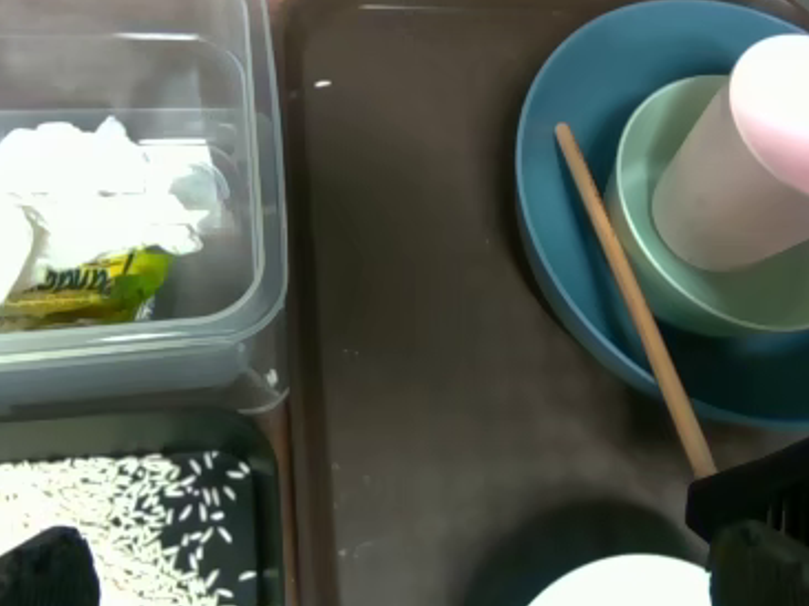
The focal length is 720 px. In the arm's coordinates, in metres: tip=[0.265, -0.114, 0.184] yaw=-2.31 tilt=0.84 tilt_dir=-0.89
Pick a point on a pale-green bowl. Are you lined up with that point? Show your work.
Pale-green bowl: pixel (783, 295)
Spot straight below the gripper: (310, 577)
Offset right in the image ≈ 0.189 m
Offset up in the image ≈ 0.112 m
Image right, in the arm's axes = (cos(yaw), sin(yaw)) = (cos(-2.31), sin(-2.31)) = (-0.674, -0.739)
Image up, in the arm's axes = (-sin(yaw), cos(yaw)) = (0.739, -0.674)
Move = offset right × image right + offset up × image up = 0.189 × (-0.674, -0.739) + 0.112 × (0.739, -0.674) = (-0.045, -0.215) m
Goal = tip + move = (0.265, -0.114) + (-0.045, -0.215) = (0.220, -0.329) m
Length of the move = √((-0.045)² + (-0.215)²) = 0.220 m
Lined up (within 0.02 m)? 0.220 ≥ 0.02, so no
